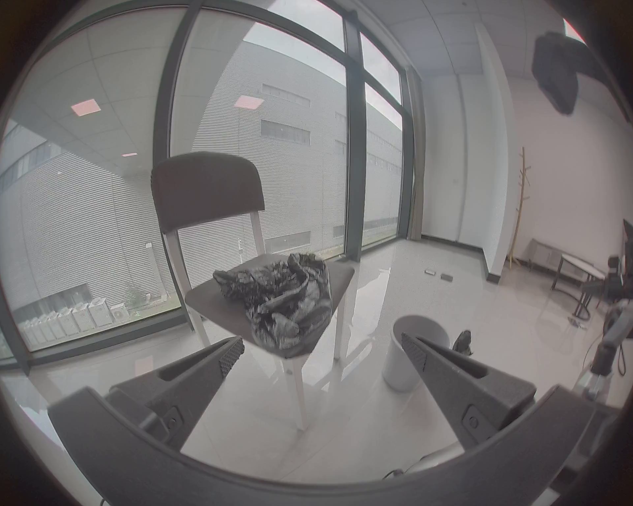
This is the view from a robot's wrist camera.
Q: Does the spot at x=450, y=157 sit beyond the 100 centimetres mark from the camera?
A: Yes.
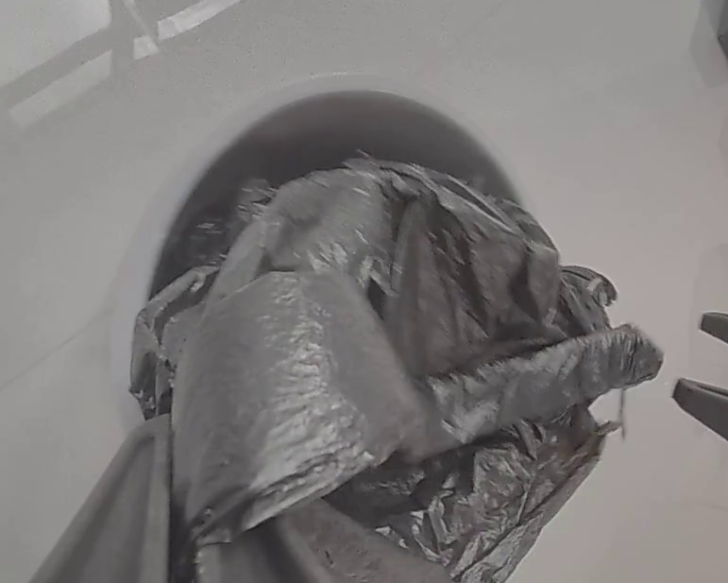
Q: Does the spot at x=67, y=384 sit beyond the 70 centimetres mark from the camera?
A: No.
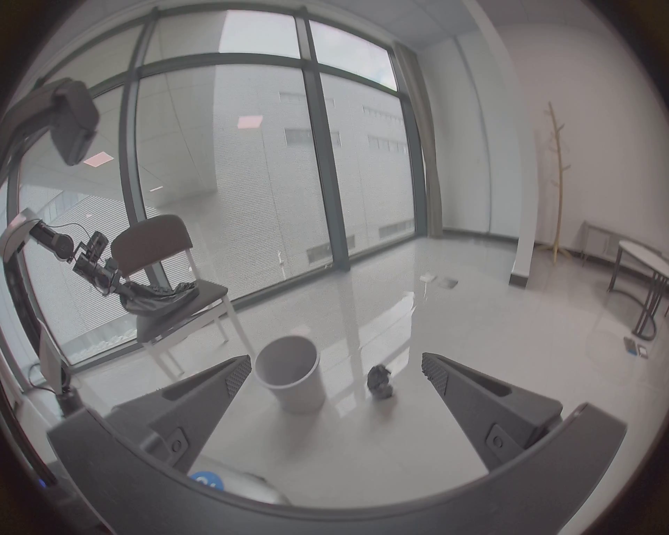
Q: Does the spot at x=334, y=138 sit beyond the 110 centimetres mark from the camera?
A: Yes.
